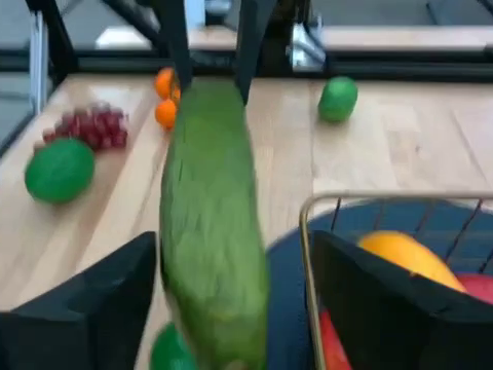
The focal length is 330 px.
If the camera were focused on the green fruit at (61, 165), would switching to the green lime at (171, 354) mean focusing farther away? no
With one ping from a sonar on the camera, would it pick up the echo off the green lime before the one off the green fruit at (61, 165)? yes
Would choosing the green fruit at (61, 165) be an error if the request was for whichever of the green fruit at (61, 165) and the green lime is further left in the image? no
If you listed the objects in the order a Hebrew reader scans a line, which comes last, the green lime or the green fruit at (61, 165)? the green fruit
